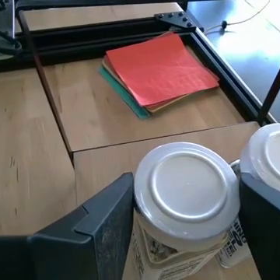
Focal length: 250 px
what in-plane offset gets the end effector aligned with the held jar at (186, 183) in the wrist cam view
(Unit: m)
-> left: 0.001 m, then up: 0.004 m
